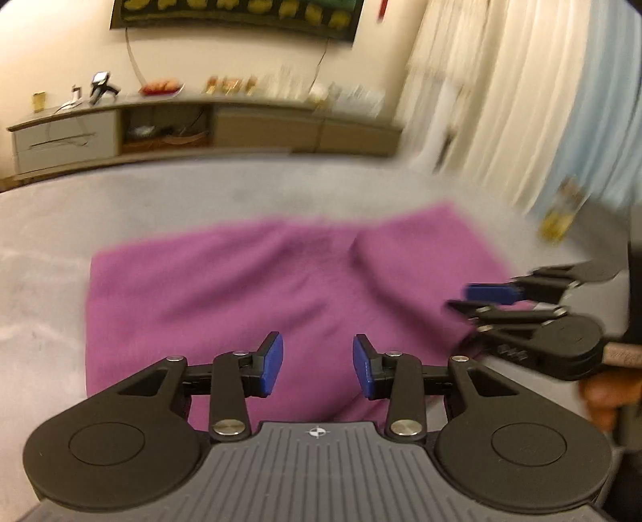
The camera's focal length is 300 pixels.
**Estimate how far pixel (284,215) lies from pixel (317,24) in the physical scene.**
162.5 cm

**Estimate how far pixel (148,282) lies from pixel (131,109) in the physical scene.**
155.2 cm

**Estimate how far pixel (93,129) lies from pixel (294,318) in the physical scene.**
143.3 cm

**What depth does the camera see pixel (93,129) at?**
95.5 cm

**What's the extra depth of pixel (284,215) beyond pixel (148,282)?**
16.6 cm

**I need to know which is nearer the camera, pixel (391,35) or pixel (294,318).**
Pixel (294,318)

